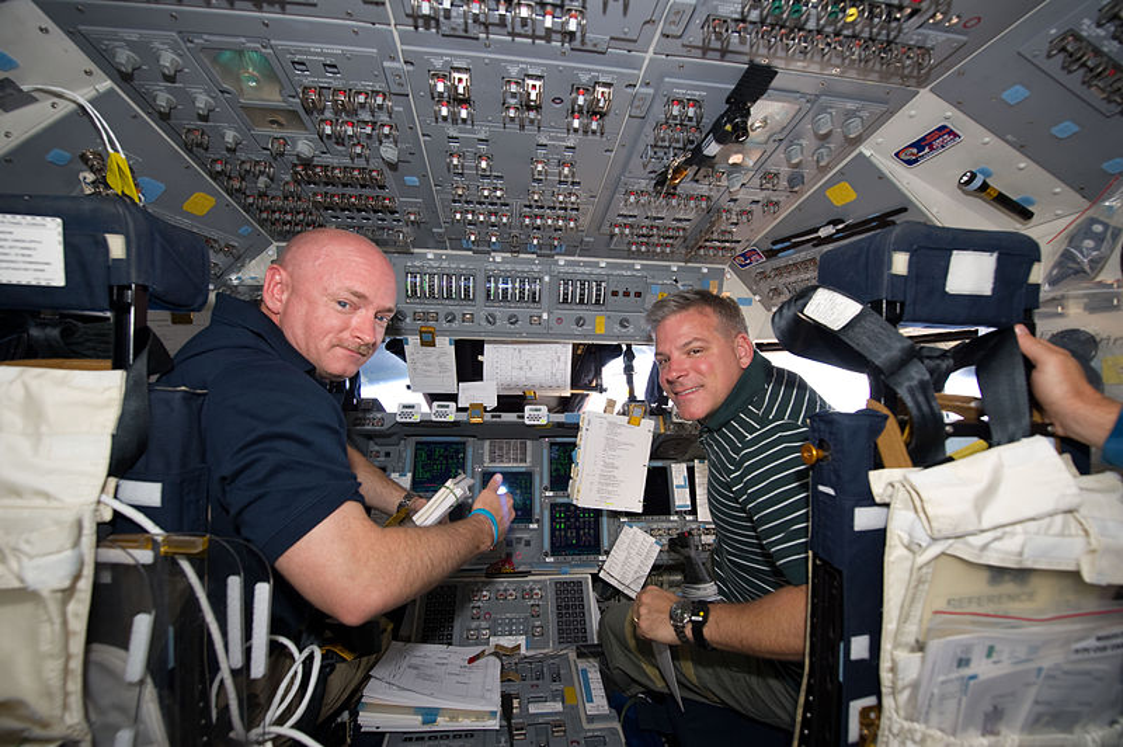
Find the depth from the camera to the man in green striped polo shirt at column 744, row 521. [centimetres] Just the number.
109.0
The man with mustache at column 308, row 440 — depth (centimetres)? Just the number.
74.4
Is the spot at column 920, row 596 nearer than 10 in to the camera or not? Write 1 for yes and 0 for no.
0
